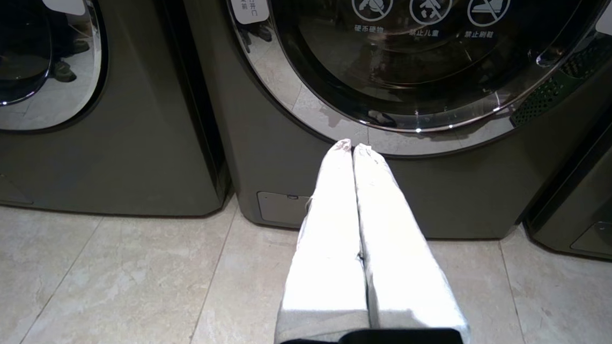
- the spot at pixel (44, 333) range from camera: 72.7 cm
- depth of the spot at pixel (294, 229): 87.0 cm
- the spot at pixel (155, 123) camera range: 66.9 cm
- distance between the spot at pixel (309, 1) and the spot at pixel (94, 288): 74.9 cm
- the spot at pixel (155, 123) → the spot at pixel (44, 333) length: 49.3 cm
